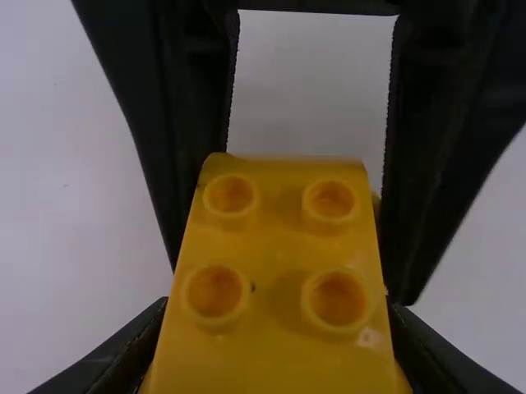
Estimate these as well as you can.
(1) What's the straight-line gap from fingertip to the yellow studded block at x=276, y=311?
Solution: Around 4.8 centimeters
